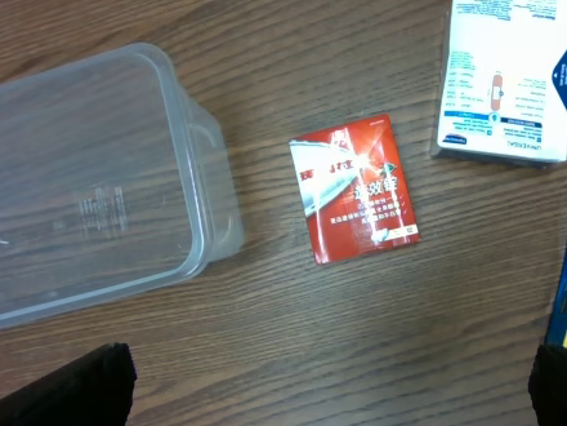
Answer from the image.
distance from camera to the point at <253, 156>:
323 millimetres
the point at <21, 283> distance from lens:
363 millimetres
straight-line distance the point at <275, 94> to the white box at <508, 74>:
164 millimetres
